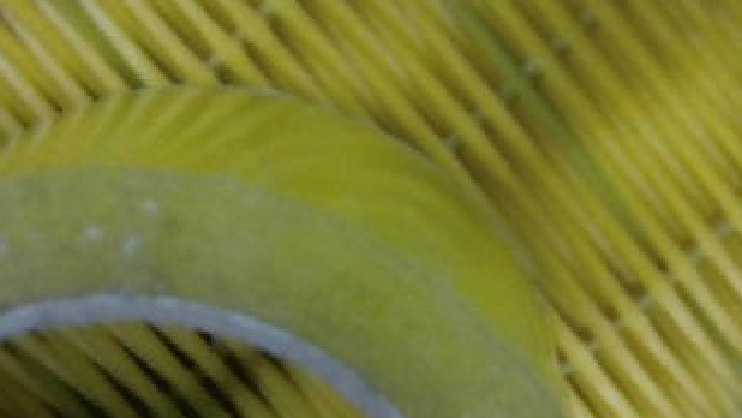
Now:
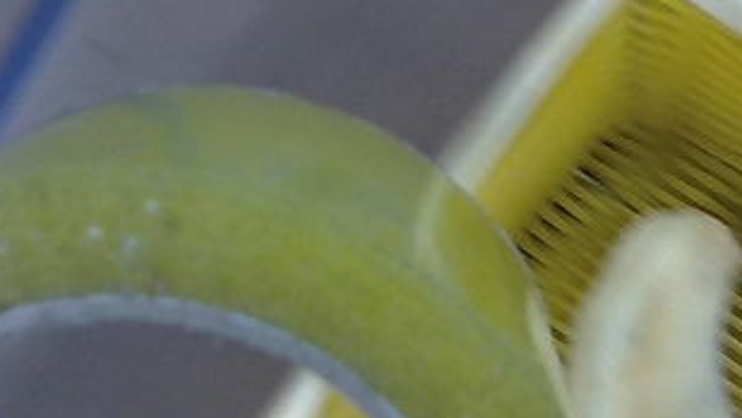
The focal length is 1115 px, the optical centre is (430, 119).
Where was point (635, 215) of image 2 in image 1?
out of view
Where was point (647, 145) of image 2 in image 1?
out of view
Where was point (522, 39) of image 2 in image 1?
out of view
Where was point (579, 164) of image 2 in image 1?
out of view
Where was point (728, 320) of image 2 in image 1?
out of view
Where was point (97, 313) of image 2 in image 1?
moved
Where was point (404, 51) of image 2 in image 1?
out of view
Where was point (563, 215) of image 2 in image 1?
out of view
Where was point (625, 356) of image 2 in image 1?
out of view
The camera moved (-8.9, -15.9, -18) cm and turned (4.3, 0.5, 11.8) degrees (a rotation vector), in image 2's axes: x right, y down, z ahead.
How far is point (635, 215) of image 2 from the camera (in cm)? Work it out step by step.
In image 1: out of view, so can't triangulate
Estimated depth ≈ 32.9 cm
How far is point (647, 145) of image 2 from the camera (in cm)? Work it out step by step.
In image 1: out of view, so can't triangulate
Estimated depth ≈ 32.7 cm
